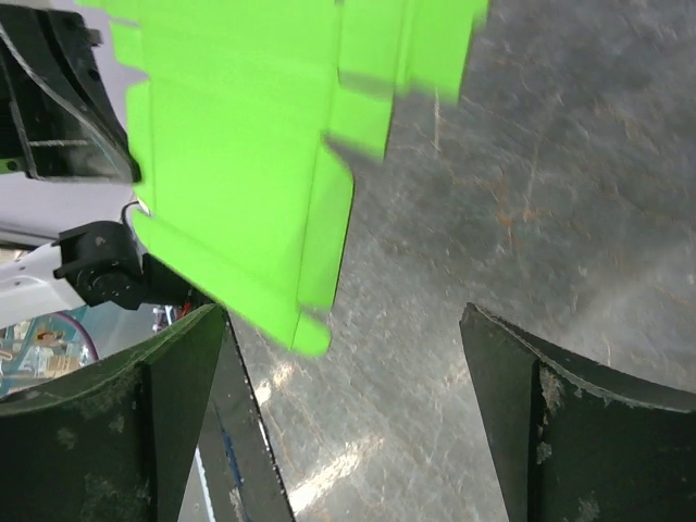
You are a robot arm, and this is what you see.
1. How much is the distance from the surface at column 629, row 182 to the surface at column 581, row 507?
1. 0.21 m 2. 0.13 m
1. 0.21 m
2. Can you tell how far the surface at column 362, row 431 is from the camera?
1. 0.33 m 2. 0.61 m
1. 0.33 m
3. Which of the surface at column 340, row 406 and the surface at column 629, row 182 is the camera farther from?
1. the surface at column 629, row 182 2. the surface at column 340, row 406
2. the surface at column 340, row 406
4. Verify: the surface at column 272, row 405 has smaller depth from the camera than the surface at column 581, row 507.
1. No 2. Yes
1. No
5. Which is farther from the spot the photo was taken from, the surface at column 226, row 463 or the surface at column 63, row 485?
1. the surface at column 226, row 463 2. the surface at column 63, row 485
1. the surface at column 226, row 463
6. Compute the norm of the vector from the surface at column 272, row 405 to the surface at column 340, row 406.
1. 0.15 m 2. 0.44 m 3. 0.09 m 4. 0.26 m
3. 0.09 m
